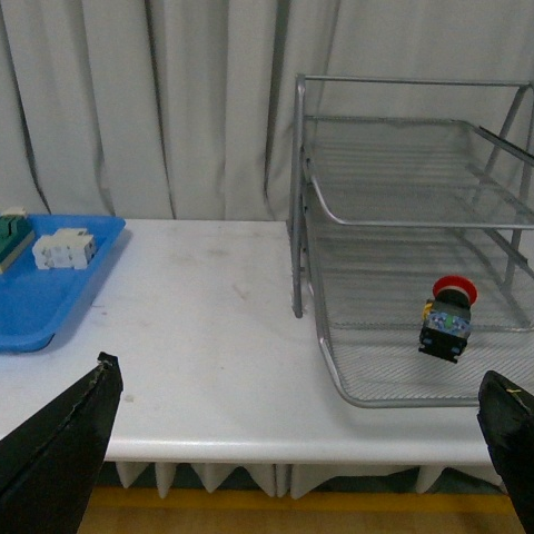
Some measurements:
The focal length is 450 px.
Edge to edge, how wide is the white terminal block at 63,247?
approx. 84 mm
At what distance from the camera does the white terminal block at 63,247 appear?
approx. 614 mm
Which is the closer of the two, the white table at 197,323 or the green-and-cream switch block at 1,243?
the white table
